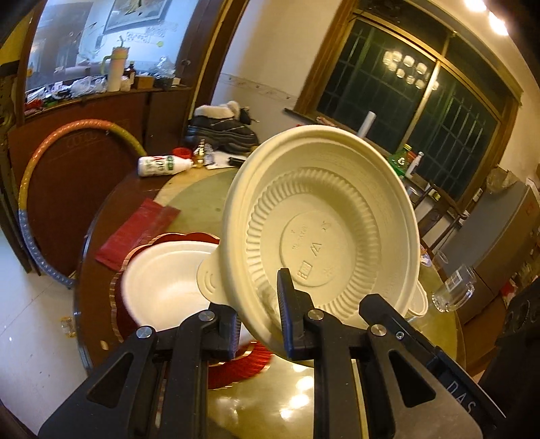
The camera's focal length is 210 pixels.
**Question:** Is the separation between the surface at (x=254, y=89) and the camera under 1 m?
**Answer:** no

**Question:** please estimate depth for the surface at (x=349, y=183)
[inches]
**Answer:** approx. 5.6 in

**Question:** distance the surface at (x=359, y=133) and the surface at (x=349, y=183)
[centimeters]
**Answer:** approx. 162.7 cm

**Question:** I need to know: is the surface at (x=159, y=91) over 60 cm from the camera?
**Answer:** yes

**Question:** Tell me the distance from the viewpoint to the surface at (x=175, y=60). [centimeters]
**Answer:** approx. 116.1 cm

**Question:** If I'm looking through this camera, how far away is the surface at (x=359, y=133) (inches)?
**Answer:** approx. 56.3 in

